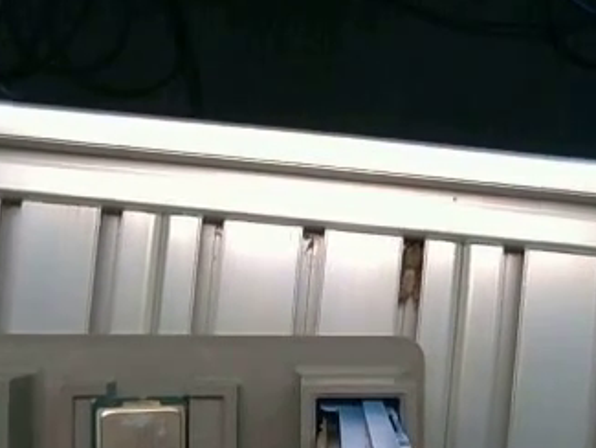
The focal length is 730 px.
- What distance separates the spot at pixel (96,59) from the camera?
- It's roughly 117.9 centimetres from the lens.
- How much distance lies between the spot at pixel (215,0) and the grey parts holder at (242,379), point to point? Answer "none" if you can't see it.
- Roughly 99.9 centimetres in a straight line.
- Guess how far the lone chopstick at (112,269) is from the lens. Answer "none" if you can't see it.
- none
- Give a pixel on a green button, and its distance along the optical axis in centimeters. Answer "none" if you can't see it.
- none
